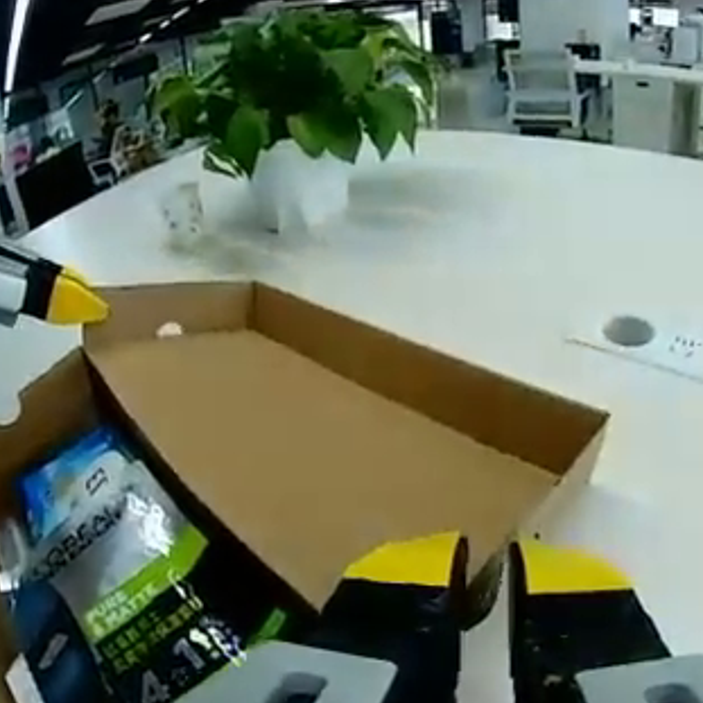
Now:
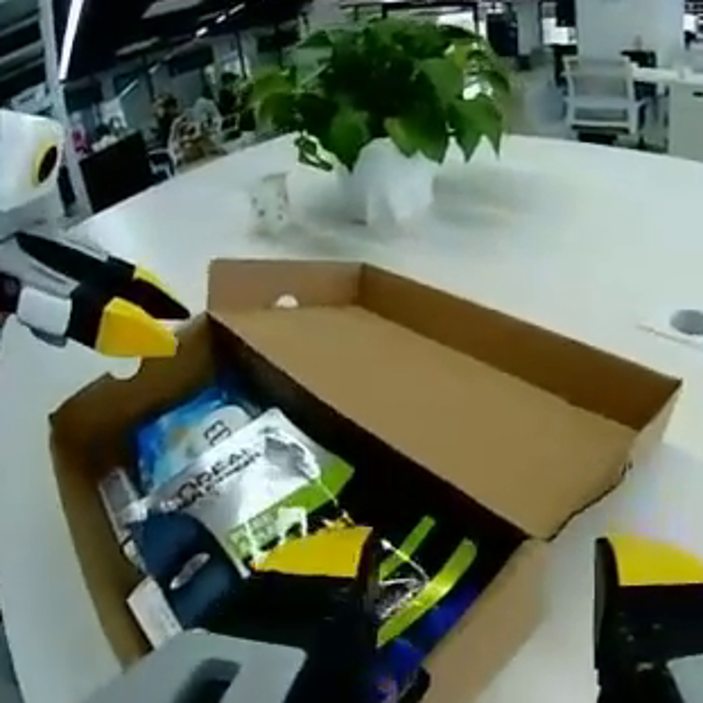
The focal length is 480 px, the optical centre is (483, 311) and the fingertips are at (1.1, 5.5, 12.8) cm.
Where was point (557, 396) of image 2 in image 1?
[466, 435]
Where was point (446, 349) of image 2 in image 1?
[344, 380]
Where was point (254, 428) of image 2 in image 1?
[120, 483]
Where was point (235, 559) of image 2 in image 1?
[89, 642]
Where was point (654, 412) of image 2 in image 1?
[578, 452]
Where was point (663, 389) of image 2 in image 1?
[588, 425]
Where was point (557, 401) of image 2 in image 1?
[465, 440]
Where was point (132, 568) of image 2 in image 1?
[10, 640]
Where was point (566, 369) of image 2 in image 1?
[478, 403]
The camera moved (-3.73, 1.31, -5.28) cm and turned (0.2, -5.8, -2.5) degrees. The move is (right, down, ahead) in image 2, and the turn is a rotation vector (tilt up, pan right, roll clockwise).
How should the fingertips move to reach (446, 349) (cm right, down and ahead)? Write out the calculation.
Same point in image 1: (344, 380)
Lens distortion: too large to triangulate
Depth by eye ≈ 37.0 cm
Right of the camera = (x - centre x) * depth / focal length = (446 - 483) * 37.0 / 480 = -2.9 cm
Down from the camera = (y - centre y) * depth / focal length = (349 - 311) * 37.0 / 480 = 2.9 cm
From the fingertips = (right, down, depth) - fingertips = (-2.9, 2.9, 37.0) - (1.1, 5.5, 12.8) = (-4.0, -2.6, 24.2) cm
Between the fingers? no
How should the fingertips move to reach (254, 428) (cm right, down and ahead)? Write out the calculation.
Same point in image 1: (120, 483)
Lens distortion: too large to triangulate
Depth by eye ≈ 25.3 cm
Right of the camera ≈ -13.4 cm
Down from the camera ≈ 6.9 cm
From the fingertips = (right, down, depth) - fingertips = (-13.4, 6.9, 25.3) - (1.1, 5.5, 12.8) = (-14.5, 1.4, 12.5) cm
Between the fingers? no
